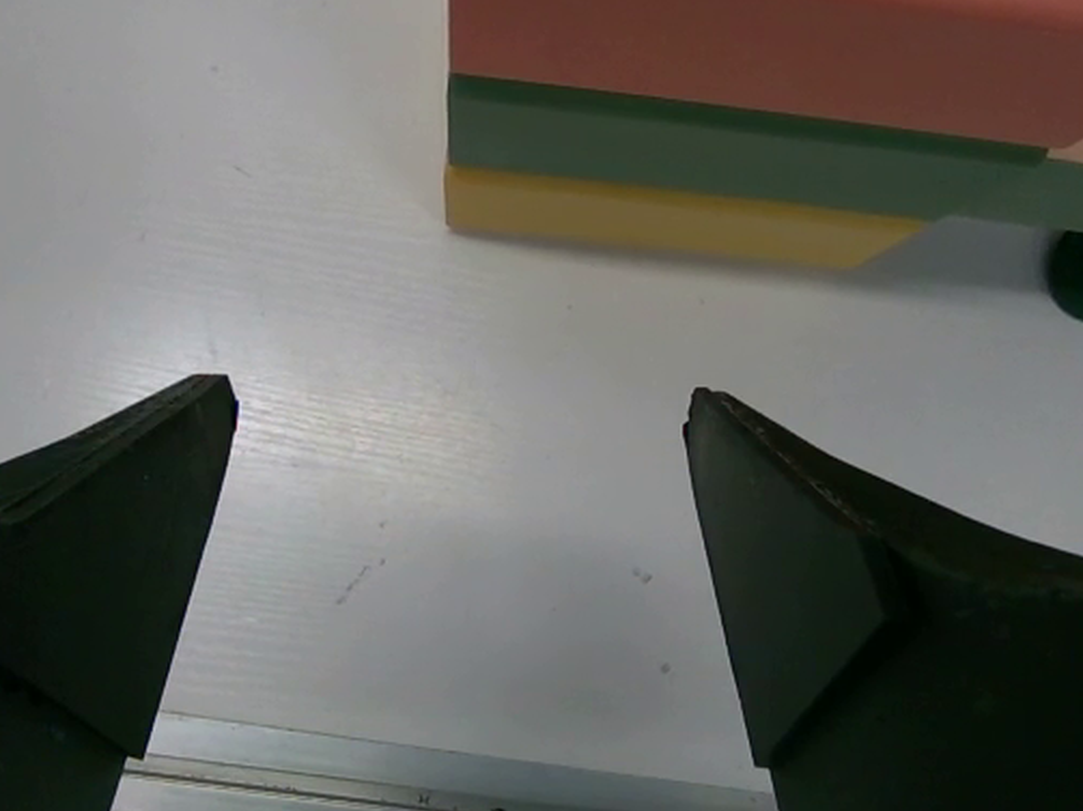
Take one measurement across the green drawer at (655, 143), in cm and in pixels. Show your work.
Real size ≈ 19.8 cm
Endpoints: (451, 119), (1009, 187)
Size in the image = √((1009 - 451)² + (187 - 119)²) = 562 px
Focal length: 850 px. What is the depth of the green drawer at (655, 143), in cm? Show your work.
Depth = focal length × real size / size in the image = 850 × 19.8 / 562 = 29.9 cm
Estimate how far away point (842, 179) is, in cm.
30.1
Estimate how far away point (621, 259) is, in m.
0.41
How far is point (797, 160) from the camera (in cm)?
28.8
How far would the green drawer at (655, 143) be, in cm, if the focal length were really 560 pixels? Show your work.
Depth = focal length × real size / size in the image = 560 × 19.8 / 562 = 19.7 cm
